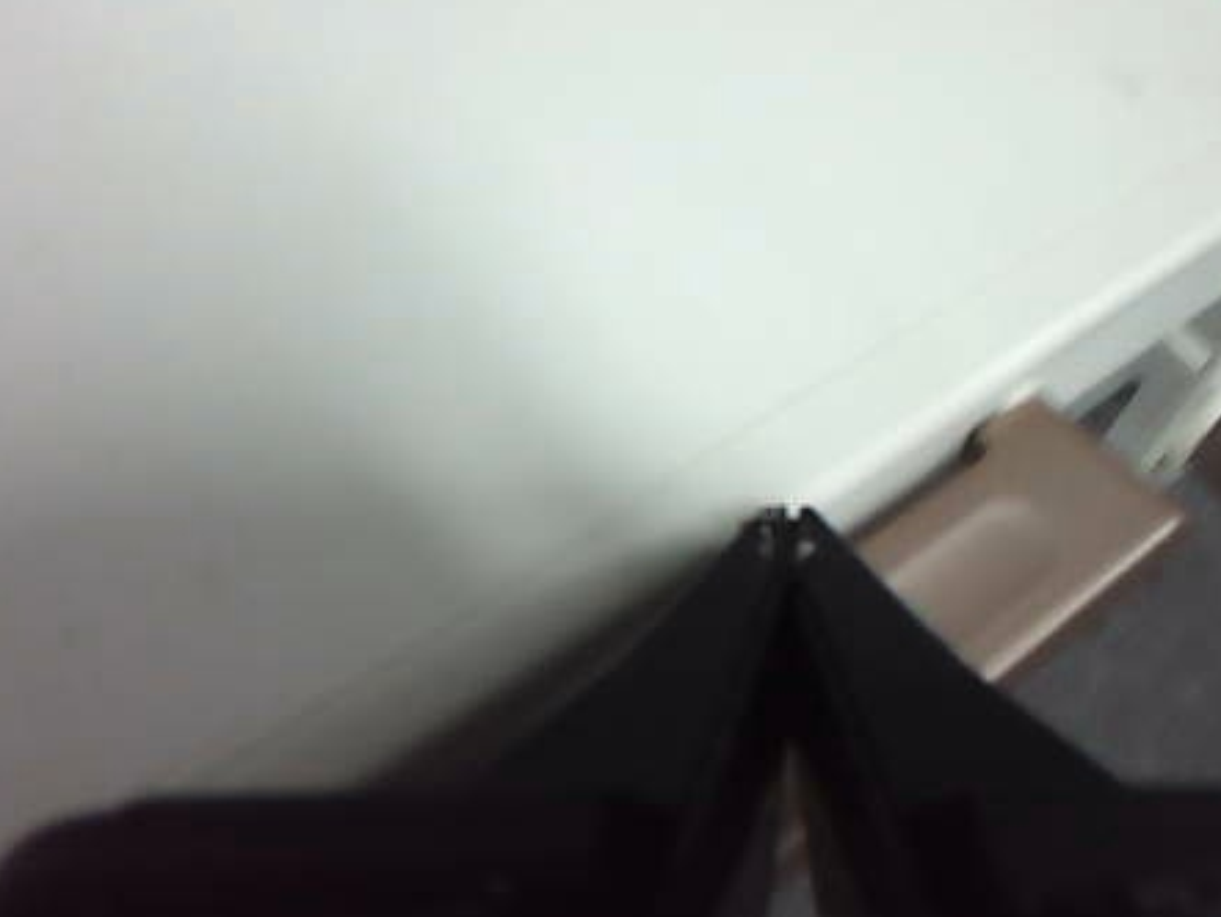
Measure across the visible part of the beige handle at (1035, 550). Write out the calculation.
Actual span ≈ 2.4 cm
Edge pixels: (958, 465), (1086, 606)
Apparent span = √((1086 - 958)² + (606 - 465)²) = 190 px
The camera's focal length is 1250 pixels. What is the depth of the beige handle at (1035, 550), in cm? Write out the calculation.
Distance from the camera = focal length · actual span / apparent span = 1250 · 2.4 / 190 = 15.8 cm
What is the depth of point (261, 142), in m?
0.171
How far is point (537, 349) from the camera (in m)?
0.157
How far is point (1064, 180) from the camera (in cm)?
18.7
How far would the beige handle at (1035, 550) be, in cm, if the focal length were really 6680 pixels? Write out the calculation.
Distance from the camera = focal length · actual span / apparent span = 6680 · 2.4 / 190 = 84.4 cm
